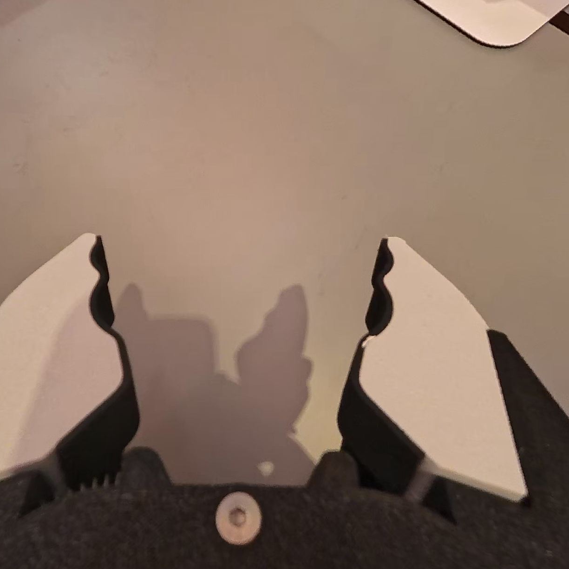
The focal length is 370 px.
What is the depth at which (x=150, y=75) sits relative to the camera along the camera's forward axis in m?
0.293

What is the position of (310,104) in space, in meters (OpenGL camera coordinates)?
(0.018, 0.147, -0.296)

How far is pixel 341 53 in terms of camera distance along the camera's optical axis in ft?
1.021

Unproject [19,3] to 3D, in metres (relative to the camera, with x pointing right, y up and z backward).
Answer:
(-0.249, 0.263, -0.303)

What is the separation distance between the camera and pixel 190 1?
1.037 ft

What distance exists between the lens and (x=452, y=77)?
1.022ft

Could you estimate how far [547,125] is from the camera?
305mm

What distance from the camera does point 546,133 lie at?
0.993ft

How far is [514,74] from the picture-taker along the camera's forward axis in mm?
316

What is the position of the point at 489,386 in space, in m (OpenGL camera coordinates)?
(0.038, -0.019, -0.079)

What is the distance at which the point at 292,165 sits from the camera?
281 mm

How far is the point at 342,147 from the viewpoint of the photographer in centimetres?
28.8
